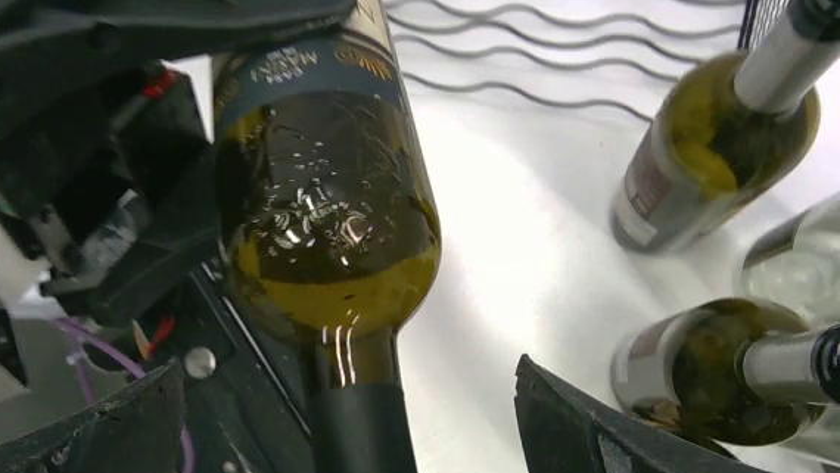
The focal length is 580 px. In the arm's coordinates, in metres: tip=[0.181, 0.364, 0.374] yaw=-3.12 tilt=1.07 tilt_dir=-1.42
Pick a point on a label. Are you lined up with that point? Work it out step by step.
Label: pixel (350, 59)
Where the gripper would land if lowered straight down: (357, 375)
Gap right in the picture ≈ -0.005 m
Gap up in the picture ≈ 0.102 m
Picture right, in the arm's axes = (cos(yaw), sin(yaw)) = (cos(-3.12), sin(-3.12)) = (-1.000, -0.022)
Picture up, in the arm's axes = (-sin(yaw), cos(yaw)) = (0.022, -1.000)
Move = gap right × picture right + gap up × picture up = -0.005 × (-1.000, -0.022) + 0.102 × (0.022, -1.000) = (0.007, -0.102) m
Goal = tip + move = (0.181, 0.364) + (0.007, -0.102) = (0.188, 0.262) m
Distance to move = √(0.007² + (-0.102)²) = 0.102 m
Lined up (within 0.02 m)? 0.102 ≥ 0.02, so no
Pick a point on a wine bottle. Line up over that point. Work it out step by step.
Wine bottle: pixel (733, 372)
Where the gripper would land if lowered straight down: (357, 375)
Gap right in the picture ≈ 0.138 m
Gap up in the picture ≈ 0.004 m
Picture right, in the arm's axes = (cos(yaw), sin(yaw)) = (cos(-3.12), sin(-3.12)) = (-1.000, -0.022)
Picture up, in the arm's axes = (-sin(yaw), cos(yaw)) = (0.022, -1.000)
Move = gap right × picture right + gap up × picture up = 0.138 × (-1.000, -0.022) + 0.004 × (0.022, -1.000) = (-0.138, -0.007) m
Goal = tip + move = (0.181, 0.364) + (-0.138, -0.007) = (0.043, 0.357) m
Distance to move = √((-0.138)² + (-0.007)²) = 0.138 m
Already lined up (within 0.02 m)? 0.138 ≥ 0.02, so no
